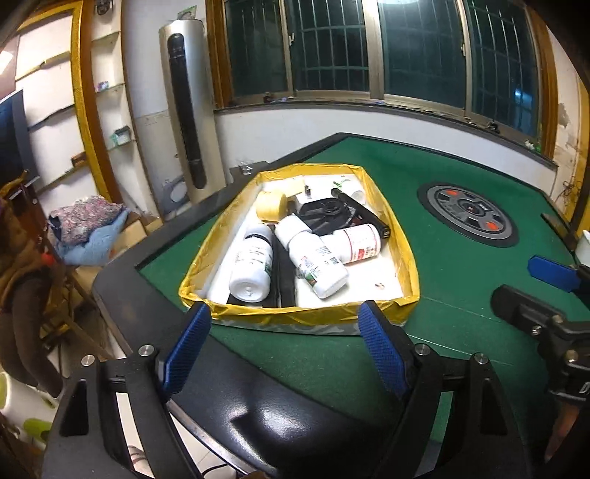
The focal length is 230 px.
What is the Euclidean distance between the tall silver air conditioner at (184,110) and the yellow-rimmed white tray at (295,316)? (Unit: meters) Number only. 1.699
Farther one, the tall silver air conditioner or the black tube? tall silver air conditioner
Looking at the yellow tape roll, how wide is it? (Unit: meters) Number only. 0.041
